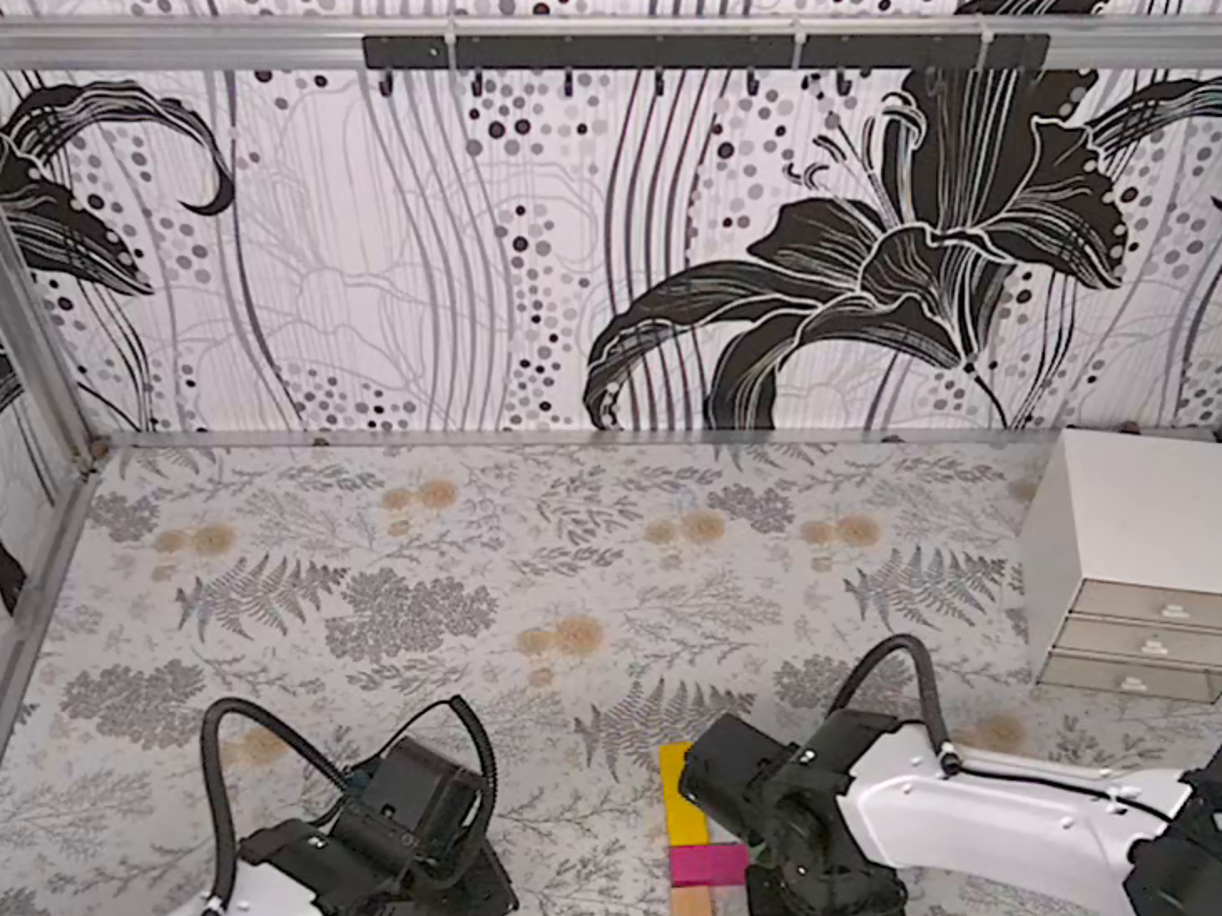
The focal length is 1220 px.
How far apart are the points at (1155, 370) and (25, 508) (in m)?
1.13
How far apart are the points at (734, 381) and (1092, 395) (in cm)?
36.7
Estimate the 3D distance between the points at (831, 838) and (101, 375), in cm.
89.1
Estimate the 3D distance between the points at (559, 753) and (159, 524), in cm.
46.7
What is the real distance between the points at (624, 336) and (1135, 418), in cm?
54.4
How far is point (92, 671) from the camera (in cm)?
106.2
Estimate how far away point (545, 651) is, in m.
1.07
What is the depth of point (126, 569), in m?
1.14
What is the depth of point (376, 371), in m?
1.21
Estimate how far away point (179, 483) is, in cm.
120.7
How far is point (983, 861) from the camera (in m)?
0.60
